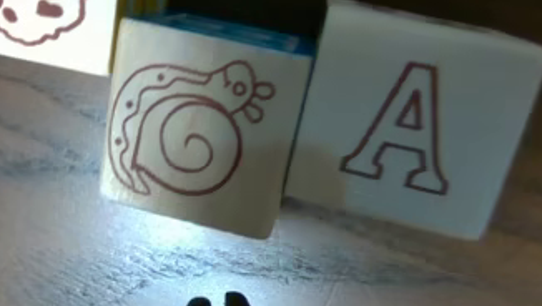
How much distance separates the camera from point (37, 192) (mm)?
about 121 mm
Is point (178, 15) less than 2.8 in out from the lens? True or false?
false
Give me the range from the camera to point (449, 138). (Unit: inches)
about 3.1 in
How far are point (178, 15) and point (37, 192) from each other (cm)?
about 5.5 cm
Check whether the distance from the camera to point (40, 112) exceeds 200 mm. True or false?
false
